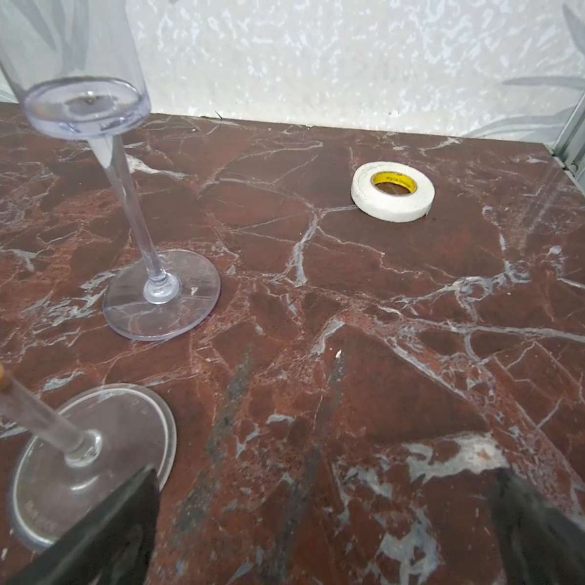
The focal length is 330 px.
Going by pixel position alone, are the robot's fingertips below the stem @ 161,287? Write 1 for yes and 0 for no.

1

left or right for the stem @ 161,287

left

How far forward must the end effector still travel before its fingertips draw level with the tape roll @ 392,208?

21.2 centimetres

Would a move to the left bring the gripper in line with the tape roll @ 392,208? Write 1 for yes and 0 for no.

0

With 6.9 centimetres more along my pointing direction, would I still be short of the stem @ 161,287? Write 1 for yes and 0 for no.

1

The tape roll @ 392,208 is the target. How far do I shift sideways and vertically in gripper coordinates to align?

right by 5.7 centimetres and up by 2.6 centimetres

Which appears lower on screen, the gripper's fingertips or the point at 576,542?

the point at 576,542

